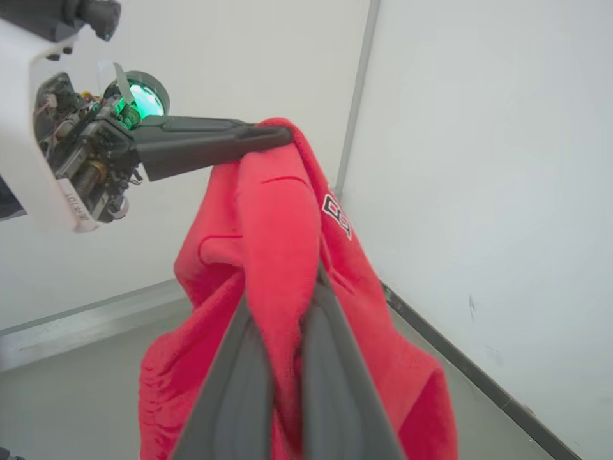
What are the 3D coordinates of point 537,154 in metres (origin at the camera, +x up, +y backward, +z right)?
(0.135, -0.611, 0.415)

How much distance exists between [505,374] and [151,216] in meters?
0.866

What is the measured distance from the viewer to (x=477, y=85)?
2.268 ft

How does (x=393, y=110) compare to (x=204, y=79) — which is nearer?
(x=204, y=79)

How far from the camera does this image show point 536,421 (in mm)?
641

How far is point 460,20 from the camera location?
2.293 ft

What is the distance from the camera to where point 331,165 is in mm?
918

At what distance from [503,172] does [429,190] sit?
0.555 ft

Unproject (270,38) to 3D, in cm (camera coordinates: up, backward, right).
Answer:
(39.3, -66.9, -7.6)

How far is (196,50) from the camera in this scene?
0.603 m

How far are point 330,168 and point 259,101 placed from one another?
0.943ft

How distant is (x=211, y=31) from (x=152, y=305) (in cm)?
65.4

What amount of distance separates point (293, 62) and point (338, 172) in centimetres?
32.3

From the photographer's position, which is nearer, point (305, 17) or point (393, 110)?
point (305, 17)

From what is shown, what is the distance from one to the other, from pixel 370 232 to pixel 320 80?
447mm

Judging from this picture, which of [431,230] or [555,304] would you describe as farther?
[431,230]

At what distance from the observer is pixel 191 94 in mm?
632

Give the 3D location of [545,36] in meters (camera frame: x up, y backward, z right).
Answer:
(0.327, -0.578, 0.403)

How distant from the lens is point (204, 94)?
64.4 centimetres

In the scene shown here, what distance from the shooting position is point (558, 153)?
0.585m

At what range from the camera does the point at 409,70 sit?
2.699 feet
